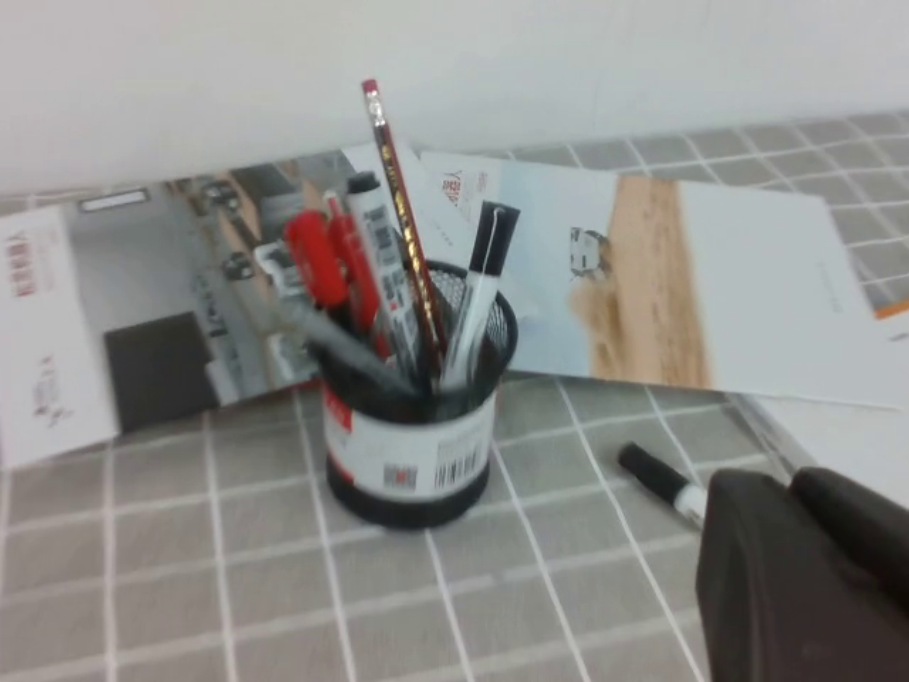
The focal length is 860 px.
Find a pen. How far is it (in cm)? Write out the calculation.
Pixel: (497, 226)
Endpoints: (458, 387), (501, 204)
Size in the image = √((501 − 458)² + (387 − 204)²) = 188 px
Actual size ≈ 8.0 cm
Depth = focal length × actual size / size in the image = 860 × 8.0 / 188 = 36.6 cm
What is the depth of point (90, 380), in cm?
45.0
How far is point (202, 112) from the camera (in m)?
0.581
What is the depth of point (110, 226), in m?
0.546
